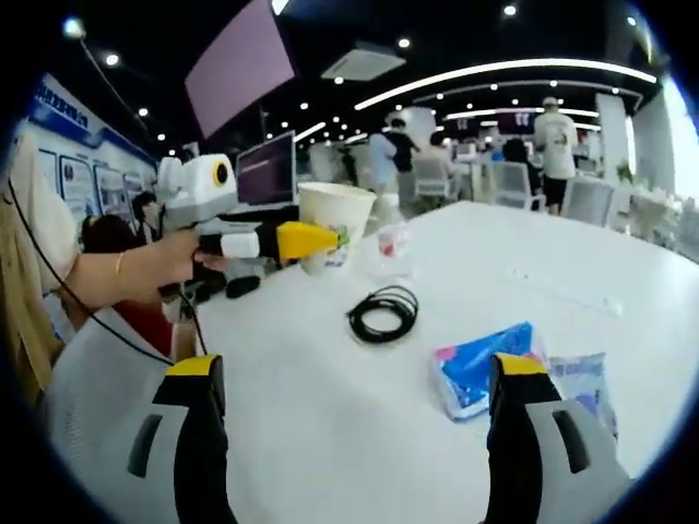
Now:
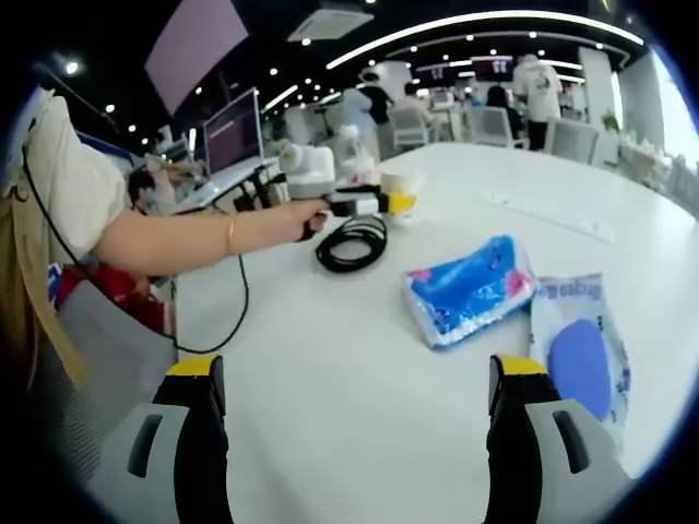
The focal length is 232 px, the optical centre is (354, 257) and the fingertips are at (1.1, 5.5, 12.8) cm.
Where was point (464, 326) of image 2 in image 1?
[482, 401]
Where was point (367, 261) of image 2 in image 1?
[397, 334]
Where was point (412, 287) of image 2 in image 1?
[441, 368]
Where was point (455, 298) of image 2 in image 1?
[477, 377]
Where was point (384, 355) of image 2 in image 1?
[411, 425]
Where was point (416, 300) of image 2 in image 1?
[443, 379]
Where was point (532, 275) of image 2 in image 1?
[544, 357]
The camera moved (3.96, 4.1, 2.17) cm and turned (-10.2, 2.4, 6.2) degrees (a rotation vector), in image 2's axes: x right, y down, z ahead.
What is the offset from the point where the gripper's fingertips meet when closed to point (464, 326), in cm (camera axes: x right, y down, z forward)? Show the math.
Match in image 1: (482, 401)
Lens distortion: too large to triangulate
Estimated depth ≈ 18.9 cm
Right of the camera ≈ 10.1 cm
Down from the camera ≈ 6.3 cm
From the fingertips = (right, down, depth) - fingertips = (10.1, 6.3, 18.9) - (1.1, 5.5, 12.8) = (9.0, 0.8, 6.1) cm
Between the fingers? no
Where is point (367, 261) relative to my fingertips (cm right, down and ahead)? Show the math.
Match in image 1: (397, 334)
Lens distortion: too large to triangulate
Estimated depth ≈ 30.9 cm
Right of the camera = (x - centre x) × depth / focal length = (367 - 354) × 30.9 / 232 = 1.7 cm
Down from the camera = (y - centre y) × depth / focal length = (261 - 257) × 30.9 / 232 = 0.5 cm
From the fingertips = (right, down, depth) - fingertips = (1.7, 0.5, 30.9) - (1.1, 5.5, 12.8) = (0.6, -5.0, 18.1) cm
Between the fingers? no
